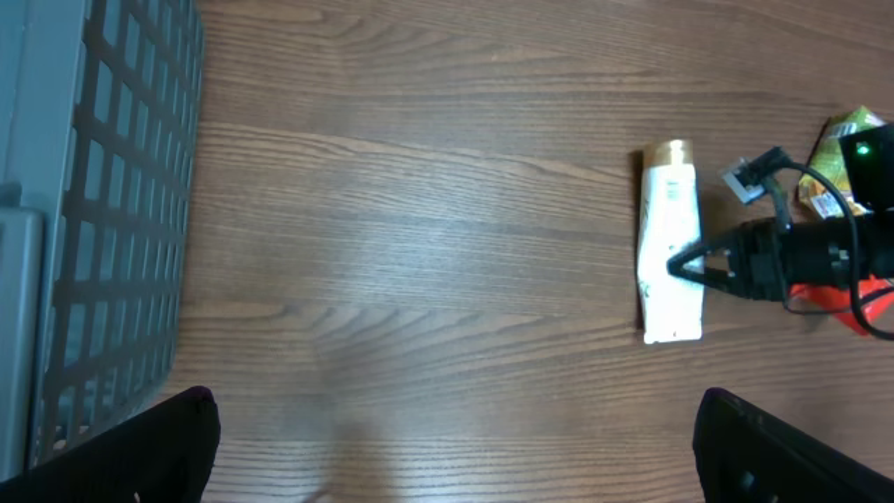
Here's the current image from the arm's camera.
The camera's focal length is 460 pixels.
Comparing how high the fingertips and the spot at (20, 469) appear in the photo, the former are higher.
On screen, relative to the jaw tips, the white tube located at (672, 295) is higher.
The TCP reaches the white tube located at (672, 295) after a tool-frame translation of 23cm to the right, 17cm down and 33cm forward.
